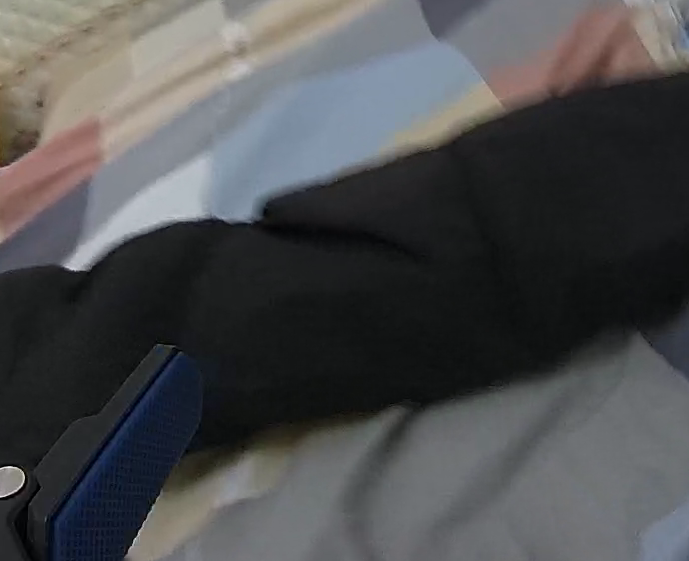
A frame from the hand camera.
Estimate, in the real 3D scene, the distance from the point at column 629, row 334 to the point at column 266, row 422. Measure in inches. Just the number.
6.6
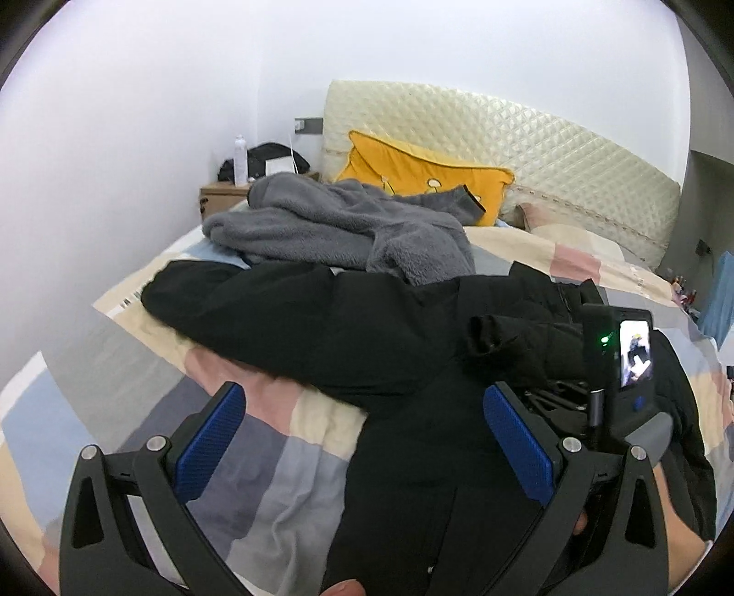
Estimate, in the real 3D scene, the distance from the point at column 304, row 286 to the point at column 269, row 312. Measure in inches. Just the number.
2.3
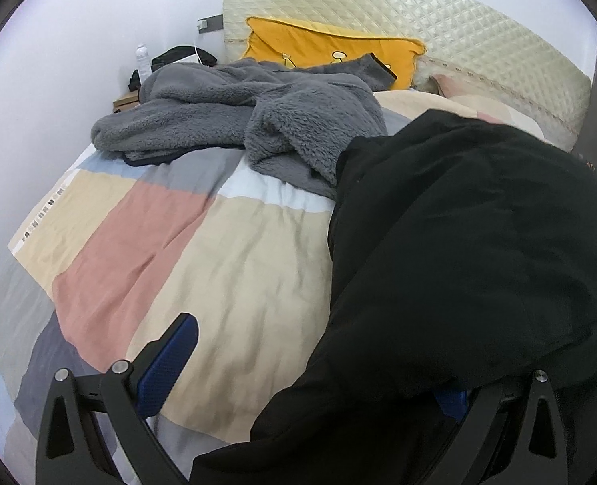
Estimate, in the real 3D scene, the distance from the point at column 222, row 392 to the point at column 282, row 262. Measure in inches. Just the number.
4.9
